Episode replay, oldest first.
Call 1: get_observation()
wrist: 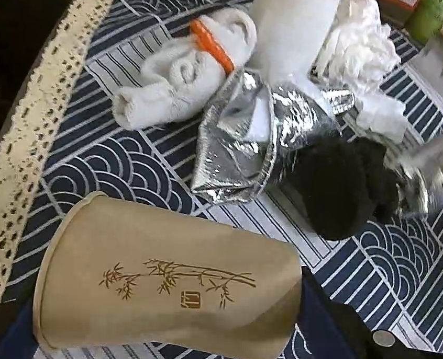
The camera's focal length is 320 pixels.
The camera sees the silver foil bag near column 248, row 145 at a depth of 0.18 metres.
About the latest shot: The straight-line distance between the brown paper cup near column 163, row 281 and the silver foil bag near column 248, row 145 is 0.10 metres.
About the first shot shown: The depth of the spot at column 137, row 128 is 0.17 metres.
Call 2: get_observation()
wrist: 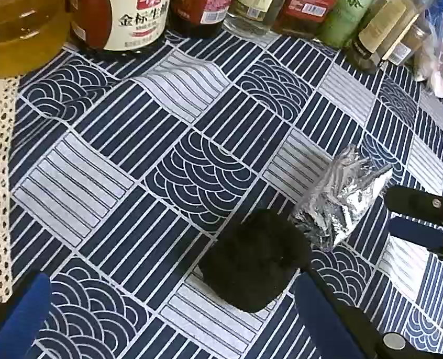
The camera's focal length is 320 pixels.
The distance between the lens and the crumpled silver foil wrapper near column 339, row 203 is 0.25 metres.
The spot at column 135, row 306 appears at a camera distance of 0.22 metres.
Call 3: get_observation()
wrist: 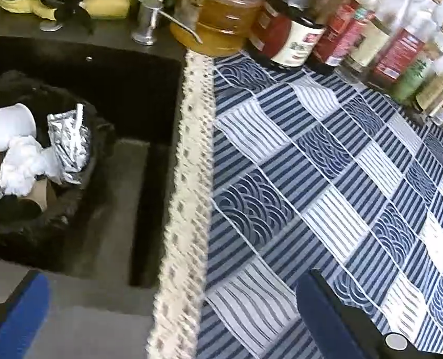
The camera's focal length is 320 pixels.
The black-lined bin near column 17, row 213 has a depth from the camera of 0.31 metres.
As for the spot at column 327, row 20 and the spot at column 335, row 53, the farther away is the spot at column 335, row 53.
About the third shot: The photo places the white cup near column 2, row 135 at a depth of 0.36 metres.
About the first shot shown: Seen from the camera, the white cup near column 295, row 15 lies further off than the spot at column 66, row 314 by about 0.11 metres.
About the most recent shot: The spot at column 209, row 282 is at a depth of 0.28 metres.
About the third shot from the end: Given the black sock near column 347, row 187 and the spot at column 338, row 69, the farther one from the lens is the spot at column 338, row 69.
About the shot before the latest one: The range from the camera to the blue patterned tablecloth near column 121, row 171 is 0.25 metres.
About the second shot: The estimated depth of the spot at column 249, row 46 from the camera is 0.35 metres.
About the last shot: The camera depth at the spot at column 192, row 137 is 0.35 metres.
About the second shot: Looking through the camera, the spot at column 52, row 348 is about 0.18 metres away.
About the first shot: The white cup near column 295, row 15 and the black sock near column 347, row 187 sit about 0.12 metres from each other.
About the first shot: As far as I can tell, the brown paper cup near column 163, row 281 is 0.10 metres from the camera.
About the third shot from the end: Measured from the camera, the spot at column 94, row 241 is 0.10 metres away.
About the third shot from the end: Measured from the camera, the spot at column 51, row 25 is 0.29 metres away.
